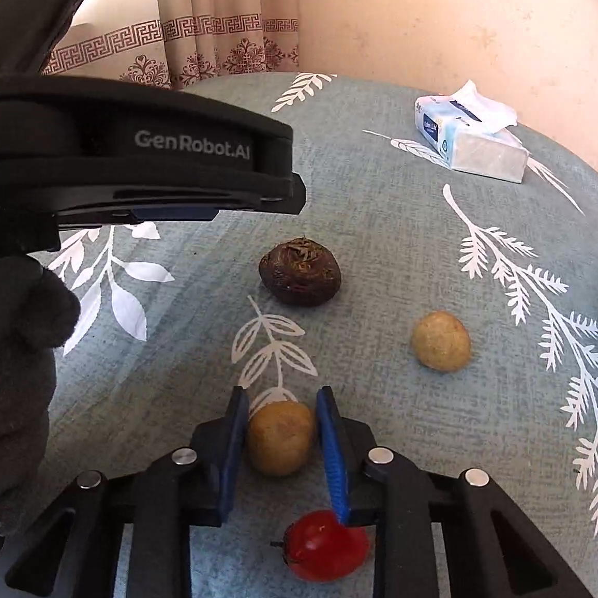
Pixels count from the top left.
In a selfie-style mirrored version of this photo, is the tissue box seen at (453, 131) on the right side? no
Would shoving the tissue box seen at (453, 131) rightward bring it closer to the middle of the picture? no
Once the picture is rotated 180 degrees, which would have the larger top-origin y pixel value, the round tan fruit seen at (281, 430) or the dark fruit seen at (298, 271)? the dark fruit
